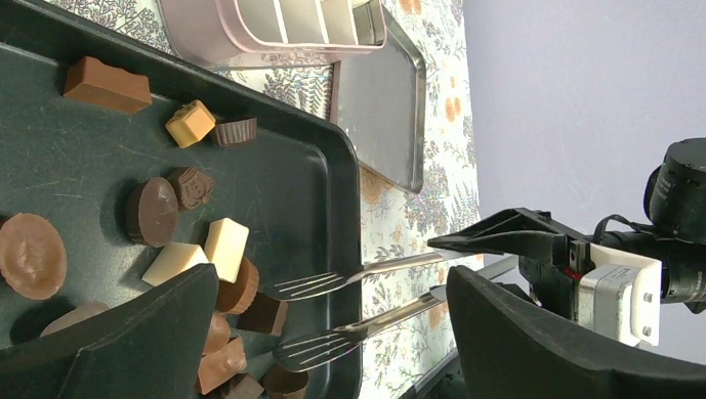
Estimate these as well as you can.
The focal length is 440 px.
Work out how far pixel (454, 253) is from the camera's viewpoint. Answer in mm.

It's about 371 mm away.

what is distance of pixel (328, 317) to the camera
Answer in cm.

Roughly 37.3 cm from the viewpoint.

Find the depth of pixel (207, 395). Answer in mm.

Maybe 251 mm.

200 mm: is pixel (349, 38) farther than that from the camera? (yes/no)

yes

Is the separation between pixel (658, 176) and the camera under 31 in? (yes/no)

yes

